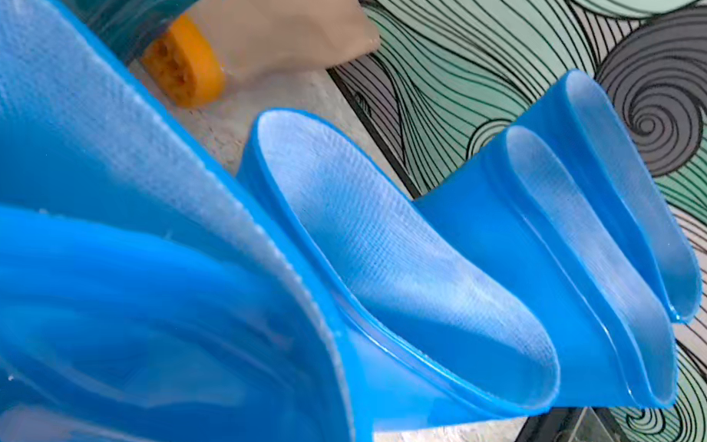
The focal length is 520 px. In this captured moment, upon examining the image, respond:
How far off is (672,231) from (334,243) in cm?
25.2

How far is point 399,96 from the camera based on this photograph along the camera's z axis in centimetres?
67.2

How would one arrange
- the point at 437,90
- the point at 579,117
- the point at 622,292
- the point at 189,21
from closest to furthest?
the point at 622,292 → the point at 579,117 → the point at 189,21 → the point at 437,90

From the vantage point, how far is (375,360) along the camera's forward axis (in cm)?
20.2

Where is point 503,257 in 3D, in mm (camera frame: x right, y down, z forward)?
(87, 21, 296)

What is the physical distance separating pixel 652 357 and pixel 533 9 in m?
0.36

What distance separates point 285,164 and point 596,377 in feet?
0.74

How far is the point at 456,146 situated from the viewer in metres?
0.65

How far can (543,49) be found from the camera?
1.764ft

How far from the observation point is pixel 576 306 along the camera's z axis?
0.936ft

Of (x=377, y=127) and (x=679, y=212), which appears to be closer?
(x=679, y=212)

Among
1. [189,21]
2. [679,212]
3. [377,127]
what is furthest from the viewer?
[377,127]

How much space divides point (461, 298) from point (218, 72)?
33.3 centimetres

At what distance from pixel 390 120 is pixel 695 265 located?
0.43 m

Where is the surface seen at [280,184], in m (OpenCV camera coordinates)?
(-0.027, -0.012, 0.190)

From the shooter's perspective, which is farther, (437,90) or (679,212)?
(437,90)

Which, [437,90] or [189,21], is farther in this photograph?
[437,90]

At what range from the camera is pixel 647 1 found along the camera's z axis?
1.515 ft

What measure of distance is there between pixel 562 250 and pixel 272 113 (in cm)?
17.1

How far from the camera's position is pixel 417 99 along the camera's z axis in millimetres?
657

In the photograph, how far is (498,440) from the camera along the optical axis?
21.83 inches

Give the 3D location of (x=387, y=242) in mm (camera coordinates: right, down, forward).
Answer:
(14, 9, 212)

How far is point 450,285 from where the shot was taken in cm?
22.7
